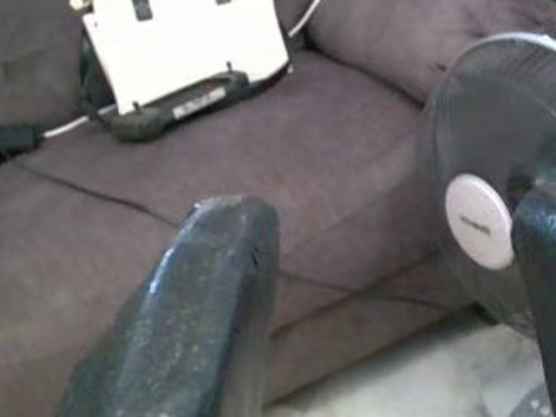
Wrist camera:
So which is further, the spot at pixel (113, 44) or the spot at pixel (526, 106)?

spot at pixel (113, 44)

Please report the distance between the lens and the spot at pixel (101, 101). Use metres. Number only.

1.181

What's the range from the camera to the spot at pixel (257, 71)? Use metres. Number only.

1.081

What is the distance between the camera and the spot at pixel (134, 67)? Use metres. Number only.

1.068

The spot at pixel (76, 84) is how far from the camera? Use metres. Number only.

1.192

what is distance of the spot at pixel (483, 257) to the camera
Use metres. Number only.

0.700

